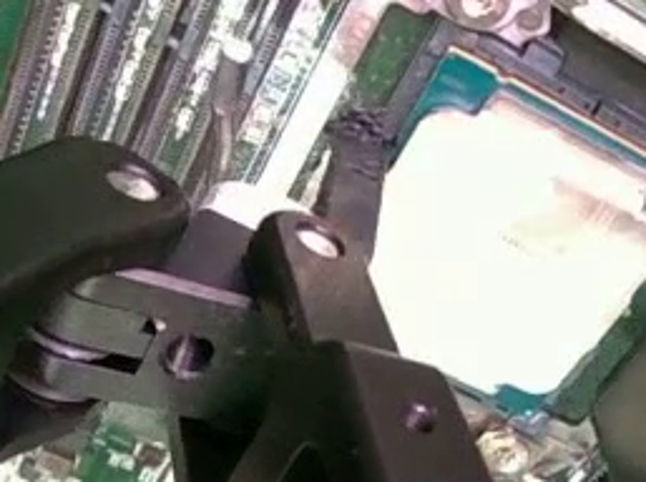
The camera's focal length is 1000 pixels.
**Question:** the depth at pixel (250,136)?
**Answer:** Roughly 0.157 m.

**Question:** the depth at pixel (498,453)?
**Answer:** Roughly 0.177 m.

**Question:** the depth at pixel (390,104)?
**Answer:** Roughly 0.150 m.

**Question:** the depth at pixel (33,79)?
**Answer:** Roughly 0.155 m.

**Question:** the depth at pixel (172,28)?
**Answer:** Roughly 0.149 m.

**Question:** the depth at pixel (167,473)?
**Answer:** Roughly 0.202 m.

